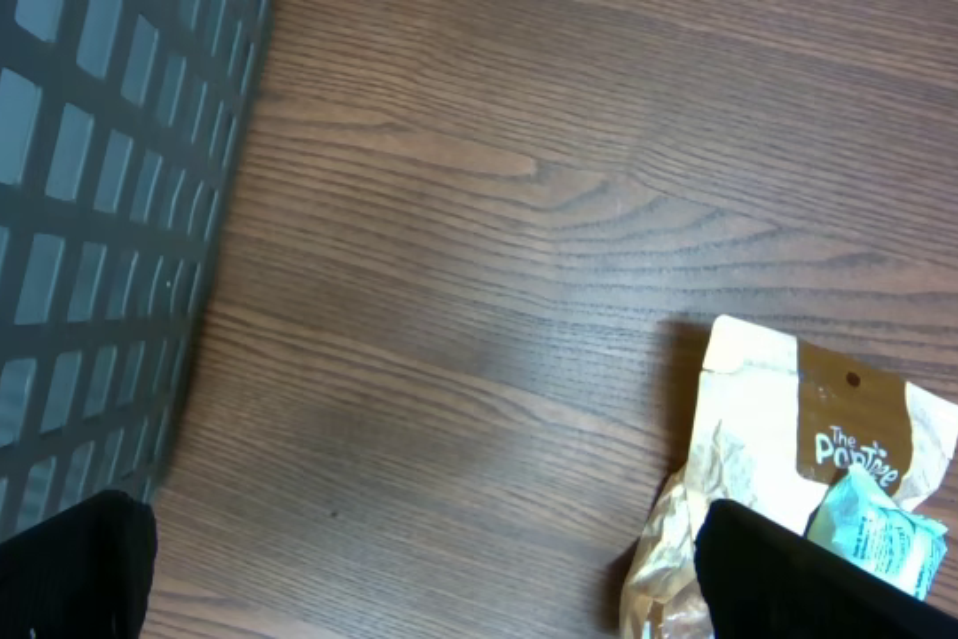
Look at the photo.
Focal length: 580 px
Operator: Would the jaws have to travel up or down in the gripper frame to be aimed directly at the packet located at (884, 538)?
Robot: down
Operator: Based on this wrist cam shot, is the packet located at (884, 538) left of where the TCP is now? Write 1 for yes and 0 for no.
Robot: 0
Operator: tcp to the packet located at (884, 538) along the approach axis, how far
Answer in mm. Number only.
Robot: 103
